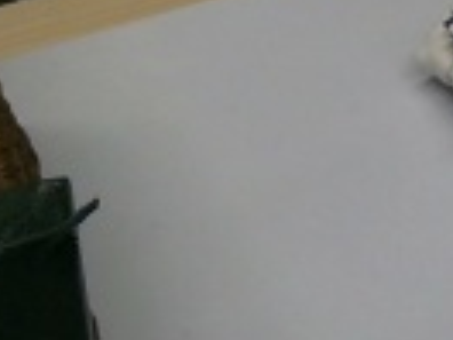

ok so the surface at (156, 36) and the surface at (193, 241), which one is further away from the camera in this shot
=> surface at (156, 36)
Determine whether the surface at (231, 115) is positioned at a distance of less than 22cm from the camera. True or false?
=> false
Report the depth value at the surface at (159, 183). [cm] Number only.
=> 36.8
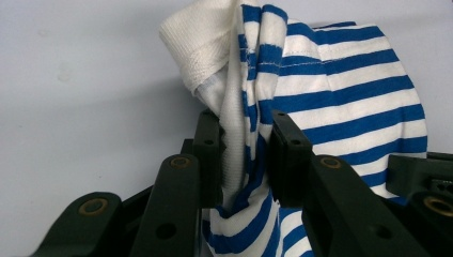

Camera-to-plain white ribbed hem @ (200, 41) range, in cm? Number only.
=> 8.7
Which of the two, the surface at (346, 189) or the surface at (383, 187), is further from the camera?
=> surface at (383, 187)
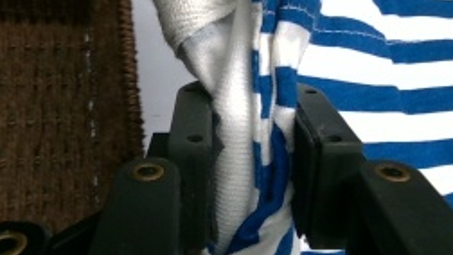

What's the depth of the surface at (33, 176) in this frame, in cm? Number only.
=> 24.7
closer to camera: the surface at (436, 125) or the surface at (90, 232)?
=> surface at (90, 232)
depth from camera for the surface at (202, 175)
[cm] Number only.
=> 8.1
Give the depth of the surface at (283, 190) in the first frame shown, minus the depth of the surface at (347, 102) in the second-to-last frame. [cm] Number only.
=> 22.4
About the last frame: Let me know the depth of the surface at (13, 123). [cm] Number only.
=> 24.7
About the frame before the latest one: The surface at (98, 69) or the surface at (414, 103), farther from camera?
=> surface at (414, 103)
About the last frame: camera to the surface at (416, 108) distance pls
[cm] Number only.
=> 13.8
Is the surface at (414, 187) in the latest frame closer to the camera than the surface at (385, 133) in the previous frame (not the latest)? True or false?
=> true
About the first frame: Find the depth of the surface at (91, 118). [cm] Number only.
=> 41.2
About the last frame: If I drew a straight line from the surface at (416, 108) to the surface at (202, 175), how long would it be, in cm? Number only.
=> 9.3
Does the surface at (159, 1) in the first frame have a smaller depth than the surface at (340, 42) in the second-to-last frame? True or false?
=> false
